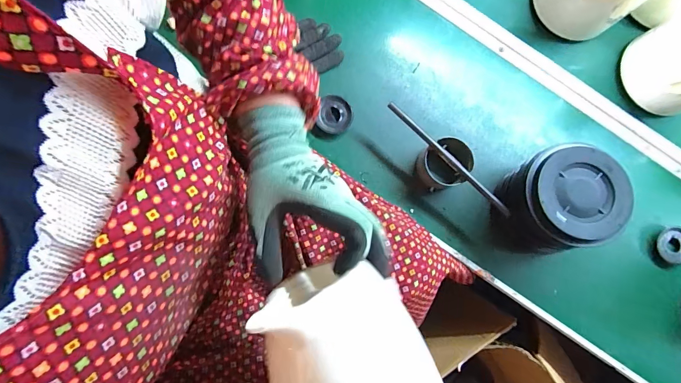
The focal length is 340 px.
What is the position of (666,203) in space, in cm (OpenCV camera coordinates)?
(53.8, 2.0, 57.1)

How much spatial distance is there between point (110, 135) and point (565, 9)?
25.72 inches

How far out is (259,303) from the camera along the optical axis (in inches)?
18.75

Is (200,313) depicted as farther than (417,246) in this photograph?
No

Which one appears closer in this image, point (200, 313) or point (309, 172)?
point (309, 172)

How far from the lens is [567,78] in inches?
23.79

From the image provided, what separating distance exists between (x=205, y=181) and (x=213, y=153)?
2.8 centimetres

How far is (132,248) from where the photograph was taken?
225 mm

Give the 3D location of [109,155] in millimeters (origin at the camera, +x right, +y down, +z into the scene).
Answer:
(-142, -22, 212)

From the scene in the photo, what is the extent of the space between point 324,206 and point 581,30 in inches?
23.13

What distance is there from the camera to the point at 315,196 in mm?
281

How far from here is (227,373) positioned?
16.48 inches

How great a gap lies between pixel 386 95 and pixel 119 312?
482mm

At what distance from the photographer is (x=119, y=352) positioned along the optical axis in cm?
23.7

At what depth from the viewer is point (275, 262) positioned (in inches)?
11.55

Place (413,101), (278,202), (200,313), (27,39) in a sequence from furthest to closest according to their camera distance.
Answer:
(413,101), (200,313), (278,202), (27,39)

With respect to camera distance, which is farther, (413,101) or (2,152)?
(413,101)

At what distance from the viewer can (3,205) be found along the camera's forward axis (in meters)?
0.169

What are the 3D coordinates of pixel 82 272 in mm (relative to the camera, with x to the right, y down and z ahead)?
(-153, 48, 205)

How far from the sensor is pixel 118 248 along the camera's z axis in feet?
0.710

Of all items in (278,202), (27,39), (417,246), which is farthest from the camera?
(417,246)

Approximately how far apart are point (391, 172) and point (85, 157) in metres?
0.440

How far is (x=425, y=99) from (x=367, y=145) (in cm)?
12.6
